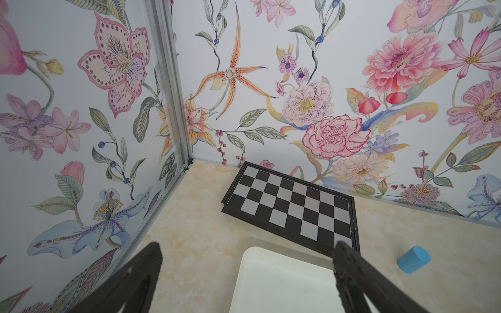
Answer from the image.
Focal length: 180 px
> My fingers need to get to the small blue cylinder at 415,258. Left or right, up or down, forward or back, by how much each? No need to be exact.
right: 33 cm, down: 25 cm, forward: 16 cm
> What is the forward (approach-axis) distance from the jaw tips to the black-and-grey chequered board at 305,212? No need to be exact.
26 cm
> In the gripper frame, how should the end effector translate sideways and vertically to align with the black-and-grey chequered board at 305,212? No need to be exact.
right: 14 cm, down: 22 cm
